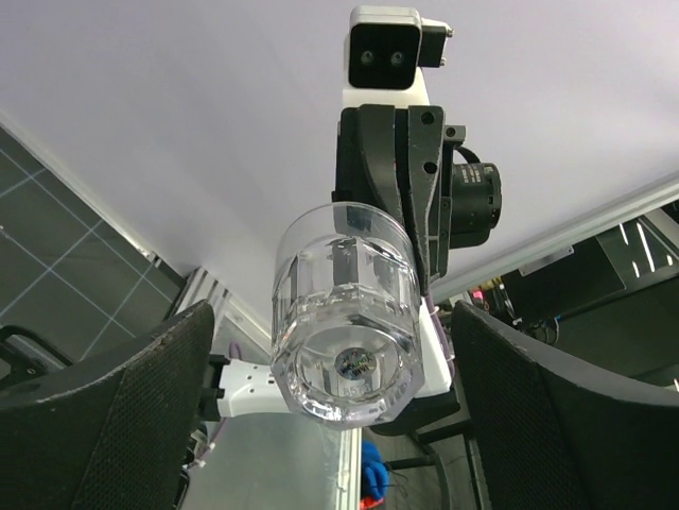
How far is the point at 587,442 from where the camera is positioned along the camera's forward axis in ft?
0.22

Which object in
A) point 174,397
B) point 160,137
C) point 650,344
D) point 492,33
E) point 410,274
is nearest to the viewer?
point 174,397

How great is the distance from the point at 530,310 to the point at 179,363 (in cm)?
91.0

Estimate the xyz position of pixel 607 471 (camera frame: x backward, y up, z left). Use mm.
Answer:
(-64, -33, -41)

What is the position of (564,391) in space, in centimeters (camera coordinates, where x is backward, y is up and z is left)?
(-7.4, -2.4, -4.0)

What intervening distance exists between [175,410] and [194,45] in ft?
2.02

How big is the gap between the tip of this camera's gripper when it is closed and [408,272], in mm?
31

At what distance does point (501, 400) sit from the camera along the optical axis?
4.03 inches

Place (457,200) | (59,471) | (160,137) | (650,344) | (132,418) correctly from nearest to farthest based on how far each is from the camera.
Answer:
(59,471) → (132,418) → (457,200) → (160,137) → (650,344)

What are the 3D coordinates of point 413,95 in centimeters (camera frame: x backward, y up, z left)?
(-26.6, 10.4, -4.7)

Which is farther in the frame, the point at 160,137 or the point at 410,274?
the point at 160,137

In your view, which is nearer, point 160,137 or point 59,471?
point 59,471

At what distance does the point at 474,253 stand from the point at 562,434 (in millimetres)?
749

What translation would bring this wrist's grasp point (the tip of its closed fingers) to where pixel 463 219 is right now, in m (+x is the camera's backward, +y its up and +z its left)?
(-0.181, 0.048, -0.101)

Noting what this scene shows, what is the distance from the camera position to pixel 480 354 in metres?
0.12

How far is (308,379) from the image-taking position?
12.7 cm

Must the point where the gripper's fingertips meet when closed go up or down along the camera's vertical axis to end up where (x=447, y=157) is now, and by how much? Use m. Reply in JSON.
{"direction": "up", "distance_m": 0.081}

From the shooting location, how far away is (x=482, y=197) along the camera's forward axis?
32.3 cm

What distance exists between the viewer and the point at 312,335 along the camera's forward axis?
12.0 centimetres

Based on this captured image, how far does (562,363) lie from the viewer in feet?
0.29

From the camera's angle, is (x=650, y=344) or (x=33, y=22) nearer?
(x=33, y=22)

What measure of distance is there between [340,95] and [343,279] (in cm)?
55.2

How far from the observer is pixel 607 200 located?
0.71 m

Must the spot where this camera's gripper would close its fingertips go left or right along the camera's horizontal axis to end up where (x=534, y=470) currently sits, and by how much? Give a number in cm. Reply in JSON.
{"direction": "right", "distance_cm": 4.3}

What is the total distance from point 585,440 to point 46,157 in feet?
2.58

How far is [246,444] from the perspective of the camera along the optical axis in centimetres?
73.5

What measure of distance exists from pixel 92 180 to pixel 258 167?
28.7cm
